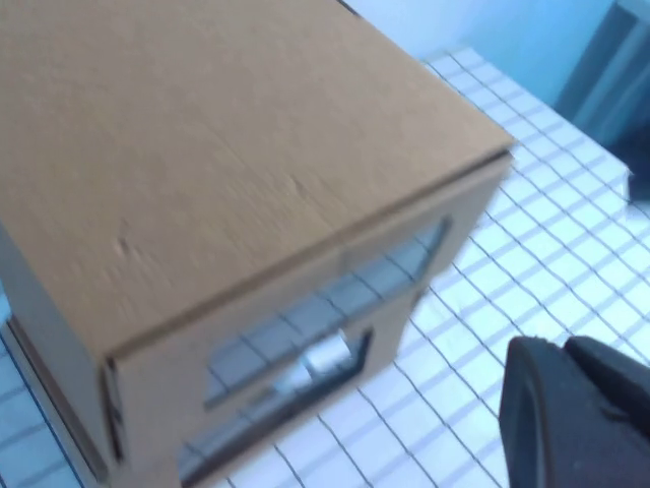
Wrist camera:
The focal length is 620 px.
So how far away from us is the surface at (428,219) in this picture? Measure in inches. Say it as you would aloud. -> Fifteen inches.
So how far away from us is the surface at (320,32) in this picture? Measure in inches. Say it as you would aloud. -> Seventeen inches.
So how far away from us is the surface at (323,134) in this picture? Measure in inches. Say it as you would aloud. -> Fifteen inches.
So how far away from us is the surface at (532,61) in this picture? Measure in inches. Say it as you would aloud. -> Forty-three inches.
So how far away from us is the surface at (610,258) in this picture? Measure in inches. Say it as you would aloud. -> Twenty-nine inches.
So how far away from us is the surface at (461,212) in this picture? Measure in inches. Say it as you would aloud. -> Sixteen inches.
